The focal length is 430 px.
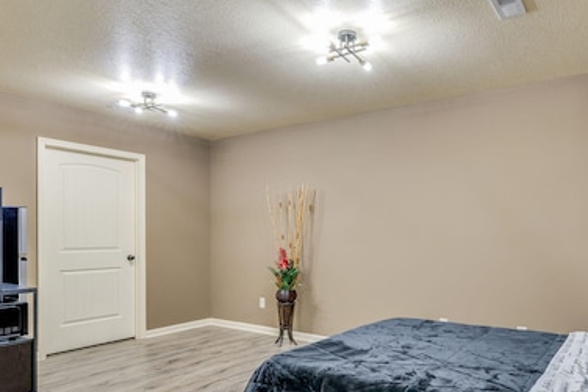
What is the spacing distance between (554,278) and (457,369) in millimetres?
1842

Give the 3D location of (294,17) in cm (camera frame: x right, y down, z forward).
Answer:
(4, -105, 275)

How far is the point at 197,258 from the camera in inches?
239

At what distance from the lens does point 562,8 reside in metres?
2.37

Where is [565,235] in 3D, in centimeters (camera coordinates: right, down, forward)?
(225, 32, 319)

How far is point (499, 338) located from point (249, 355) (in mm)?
2693

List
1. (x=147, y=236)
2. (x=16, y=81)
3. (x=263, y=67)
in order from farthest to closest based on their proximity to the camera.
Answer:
(x=147, y=236), (x=16, y=81), (x=263, y=67)

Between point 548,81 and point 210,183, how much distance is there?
4416 mm

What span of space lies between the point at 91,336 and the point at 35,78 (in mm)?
2674

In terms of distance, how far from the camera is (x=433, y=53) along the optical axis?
3088mm

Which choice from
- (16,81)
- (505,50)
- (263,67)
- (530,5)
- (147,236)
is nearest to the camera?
(530,5)

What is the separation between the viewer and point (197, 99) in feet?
14.8

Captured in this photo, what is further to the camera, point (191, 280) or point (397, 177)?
point (191, 280)

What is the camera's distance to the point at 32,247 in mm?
4707

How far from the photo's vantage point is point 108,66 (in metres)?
3.78

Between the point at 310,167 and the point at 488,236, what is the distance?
7.46 feet

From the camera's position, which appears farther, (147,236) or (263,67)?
(147,236)

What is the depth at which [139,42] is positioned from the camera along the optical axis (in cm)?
328

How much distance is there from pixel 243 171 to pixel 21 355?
127 inches

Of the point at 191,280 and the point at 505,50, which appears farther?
the point at 191,280

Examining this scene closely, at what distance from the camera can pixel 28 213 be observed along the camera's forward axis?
4.73 m

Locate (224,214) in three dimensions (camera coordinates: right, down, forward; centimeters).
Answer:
(-89, 29, 608)

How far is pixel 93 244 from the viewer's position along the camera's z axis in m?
5.17
